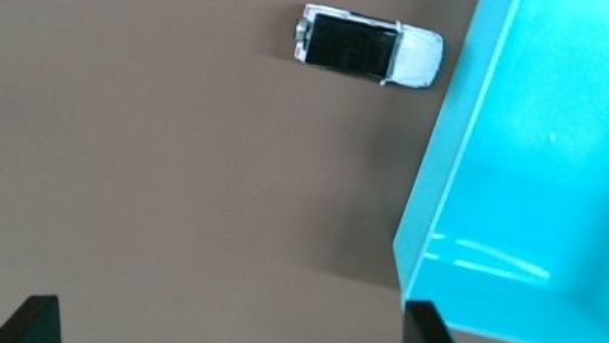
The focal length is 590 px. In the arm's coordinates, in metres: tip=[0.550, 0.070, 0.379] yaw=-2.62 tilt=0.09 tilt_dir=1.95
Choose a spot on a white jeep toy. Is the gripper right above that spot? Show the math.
White jeep toy: at (366, 47)
Going straight down, the gripper lands at: (265, 76)
Error right in the image ≈ 0.087 m
Error up in the image ≈ 0.031 m
Image right, in the arm's axes = (cos(yaw), sin(yaw)) = (cos(-2.62), sin(-2.62)) = (-0.867, -0.498)
Image up, in the arm's axes = (-sin(yaw), cos(yaw)) = (0.498, -0.867)
Move = error right · image right + error up · image up = 0.087 · (-0.867, -0.498) + 0.031 · (0.498, -0.867) = (-0.060, -0.070) m
New position = tip + move = (0.550, 0.070) + (-0.060, -0.070) = (0.490, 0.000) m
Length of the move = √((-0.060)² + (-0.070)²) = 0.092 m
Lined up (within 0.02 m)? 0.092 ≥ 0.02, so no
